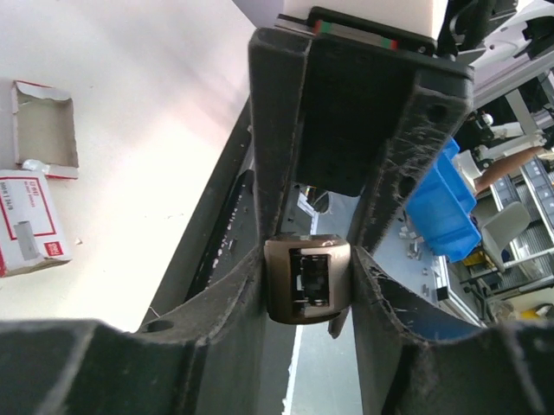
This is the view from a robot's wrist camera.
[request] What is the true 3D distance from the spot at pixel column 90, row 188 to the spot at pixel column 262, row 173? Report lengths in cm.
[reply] 21.3 centimetres
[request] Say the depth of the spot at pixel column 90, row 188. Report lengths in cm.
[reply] 31.6 centimetres
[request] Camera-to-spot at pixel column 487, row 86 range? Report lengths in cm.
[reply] 65.6 centimetres
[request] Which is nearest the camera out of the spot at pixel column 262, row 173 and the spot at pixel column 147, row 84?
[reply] the spot at pixel column 262, row 173
